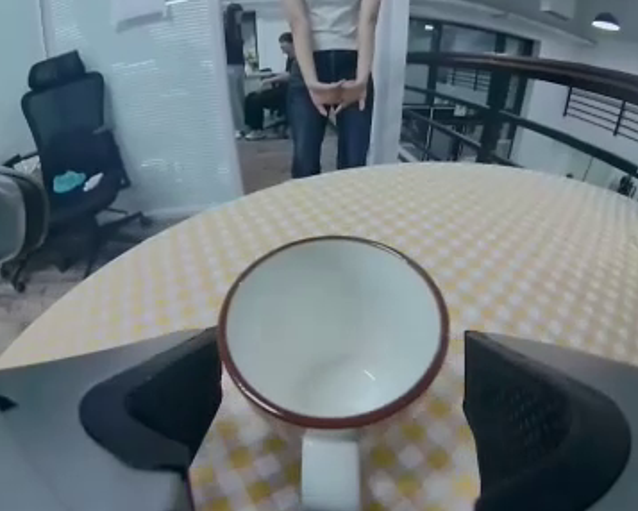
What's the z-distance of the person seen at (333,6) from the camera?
69.0 centimeters
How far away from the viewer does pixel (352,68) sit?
83.4 centimeters
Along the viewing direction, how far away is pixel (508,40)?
328.7 centimeters
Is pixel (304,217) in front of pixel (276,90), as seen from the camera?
yep
